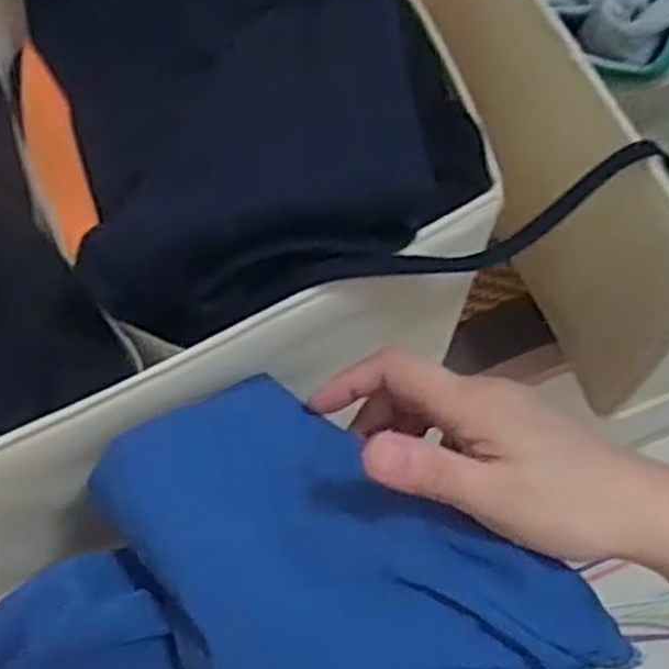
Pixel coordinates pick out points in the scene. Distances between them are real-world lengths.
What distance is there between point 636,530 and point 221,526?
0.529ft

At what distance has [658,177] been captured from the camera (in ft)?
1.362

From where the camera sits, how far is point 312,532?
32.5cm

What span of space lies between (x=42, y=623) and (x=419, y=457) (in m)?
0.160

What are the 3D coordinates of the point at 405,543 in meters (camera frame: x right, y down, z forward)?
(0.028, 0.084, 0.323)

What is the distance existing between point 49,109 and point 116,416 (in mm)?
188

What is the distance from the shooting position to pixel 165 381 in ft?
1.164

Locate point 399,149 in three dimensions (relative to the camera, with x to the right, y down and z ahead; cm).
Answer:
(2.5, -7.3, 37.4)

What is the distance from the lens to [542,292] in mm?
575

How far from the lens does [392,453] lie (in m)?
0.291

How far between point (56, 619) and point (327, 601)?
0.108 m

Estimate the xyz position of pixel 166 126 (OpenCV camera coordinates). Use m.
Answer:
(-0.082, -0.094, 0.418)

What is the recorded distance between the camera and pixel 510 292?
58.3 centimetres

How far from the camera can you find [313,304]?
382mm

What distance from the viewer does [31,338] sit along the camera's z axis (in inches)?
15.54

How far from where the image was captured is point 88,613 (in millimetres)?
308
